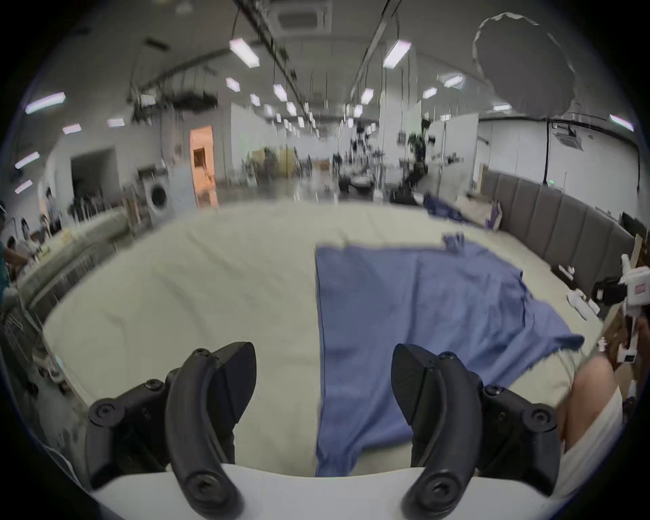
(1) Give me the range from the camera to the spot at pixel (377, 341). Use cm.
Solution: 27.0 cm
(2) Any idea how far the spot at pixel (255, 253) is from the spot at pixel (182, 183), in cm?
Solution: 270.1 cm
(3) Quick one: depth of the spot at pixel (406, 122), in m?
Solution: 4.622 m
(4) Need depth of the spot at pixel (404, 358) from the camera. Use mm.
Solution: 95 mm
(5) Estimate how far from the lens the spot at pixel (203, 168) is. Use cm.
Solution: 539.8 cm
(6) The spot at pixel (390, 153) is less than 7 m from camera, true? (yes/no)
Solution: yes
